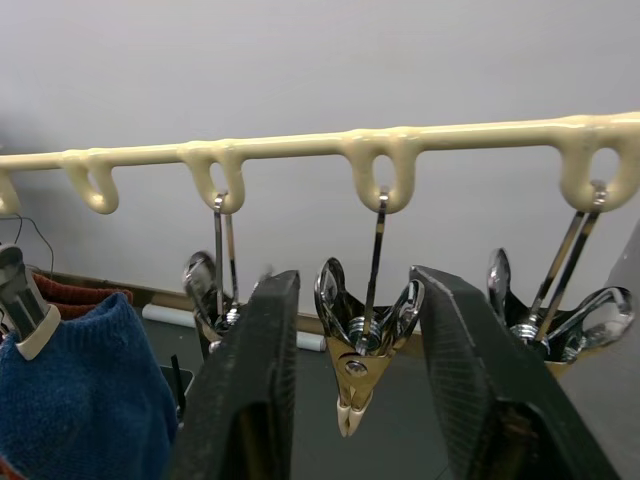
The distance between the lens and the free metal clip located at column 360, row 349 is 111 mm.
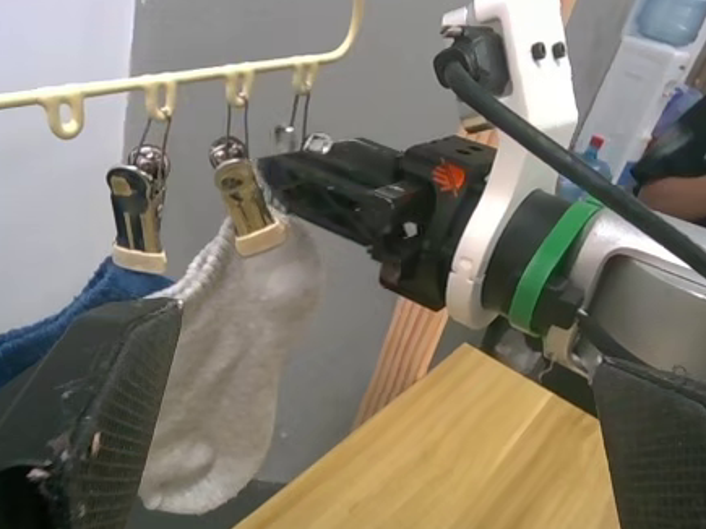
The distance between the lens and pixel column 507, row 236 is 220 mm.
